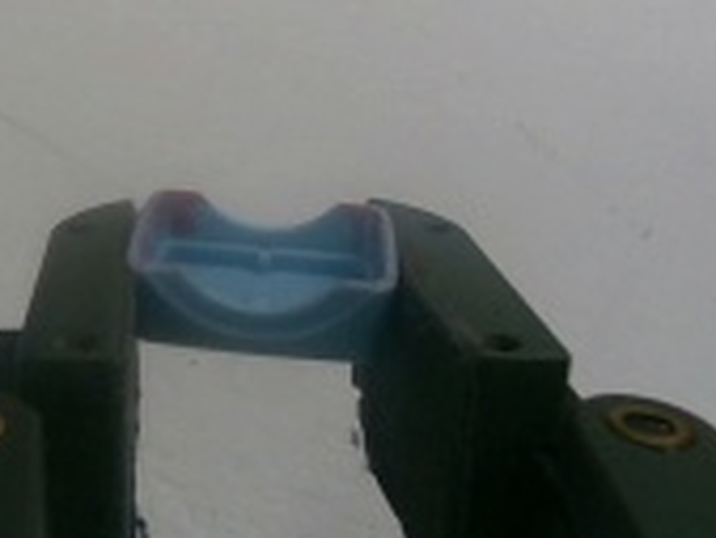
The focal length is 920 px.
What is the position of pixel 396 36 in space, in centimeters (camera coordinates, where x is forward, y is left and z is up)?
(25.8, -0.9, 6.4)

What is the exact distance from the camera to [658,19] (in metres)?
0.29

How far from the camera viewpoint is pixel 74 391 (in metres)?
0.06

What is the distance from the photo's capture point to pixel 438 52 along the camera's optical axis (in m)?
0.26

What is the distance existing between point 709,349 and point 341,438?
0.08m

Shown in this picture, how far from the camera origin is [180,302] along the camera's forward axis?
76 millimetres

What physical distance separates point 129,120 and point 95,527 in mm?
155

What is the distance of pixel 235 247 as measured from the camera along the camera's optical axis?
8.0 cm

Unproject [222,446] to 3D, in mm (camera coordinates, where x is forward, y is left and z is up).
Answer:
(157, 24, -30)

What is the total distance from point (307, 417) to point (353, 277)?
89 millimetres

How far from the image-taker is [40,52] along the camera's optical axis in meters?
0.22

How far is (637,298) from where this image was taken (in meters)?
0.21

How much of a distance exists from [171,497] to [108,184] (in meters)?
0.07

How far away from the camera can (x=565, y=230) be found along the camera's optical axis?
21.8 cm

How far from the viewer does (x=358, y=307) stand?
0.266 ft

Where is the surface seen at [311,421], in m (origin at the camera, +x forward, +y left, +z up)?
(0.166, 0.009, -0.027)

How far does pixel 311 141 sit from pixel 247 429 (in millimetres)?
82

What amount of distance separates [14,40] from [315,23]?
0.270ft
